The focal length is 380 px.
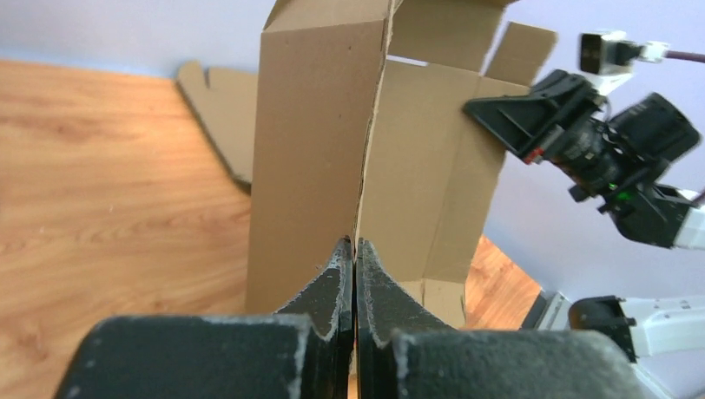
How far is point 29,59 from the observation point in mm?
526

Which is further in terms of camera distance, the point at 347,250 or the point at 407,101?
the point at 407,101

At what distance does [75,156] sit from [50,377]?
26.2 cm

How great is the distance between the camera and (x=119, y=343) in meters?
0.03

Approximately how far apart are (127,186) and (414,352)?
19.12 inches

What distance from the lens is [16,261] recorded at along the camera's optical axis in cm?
31.6

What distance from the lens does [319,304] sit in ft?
0.28

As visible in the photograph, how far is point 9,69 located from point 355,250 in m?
0.60

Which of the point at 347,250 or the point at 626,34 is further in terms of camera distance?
the point at 626,34

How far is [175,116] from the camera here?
595mm

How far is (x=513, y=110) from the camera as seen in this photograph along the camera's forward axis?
1.270 ft

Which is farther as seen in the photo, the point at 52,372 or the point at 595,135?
the point at 595,135

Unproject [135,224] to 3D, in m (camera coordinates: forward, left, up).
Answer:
(0.404, 0.233, -0.027)

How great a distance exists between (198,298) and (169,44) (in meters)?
0.48

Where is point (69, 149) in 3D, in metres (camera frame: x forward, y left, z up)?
(0.436, 0.327, 0.058)

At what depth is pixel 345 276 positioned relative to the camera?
0.10m

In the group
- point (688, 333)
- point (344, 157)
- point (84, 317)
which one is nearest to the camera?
point (344, 157)

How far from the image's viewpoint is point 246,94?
0.75 meters

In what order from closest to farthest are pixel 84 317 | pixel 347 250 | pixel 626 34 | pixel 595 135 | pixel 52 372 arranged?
pixel 347 250 < pixel 52 372 < pixel 84 317 < pixel 595 135 < pixel 626 34

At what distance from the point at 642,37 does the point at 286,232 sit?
0.79 m

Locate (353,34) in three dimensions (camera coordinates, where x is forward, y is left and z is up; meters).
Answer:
(0.166, -0.001, 0.073)

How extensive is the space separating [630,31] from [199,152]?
79.2 centimetres

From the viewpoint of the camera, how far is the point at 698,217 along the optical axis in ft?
1.29
